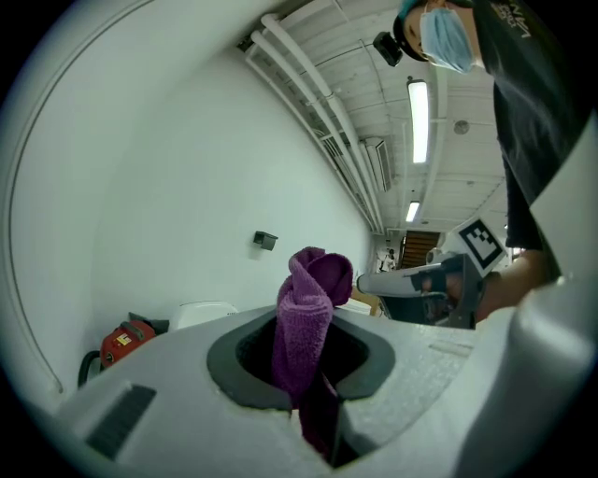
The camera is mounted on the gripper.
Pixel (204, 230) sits 0.8 metres from the camera.
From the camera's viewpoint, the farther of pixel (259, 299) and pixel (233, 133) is pixel (259, 299).
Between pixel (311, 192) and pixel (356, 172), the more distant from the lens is pixel (356, 172).
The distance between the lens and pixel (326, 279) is 0.1 metres.
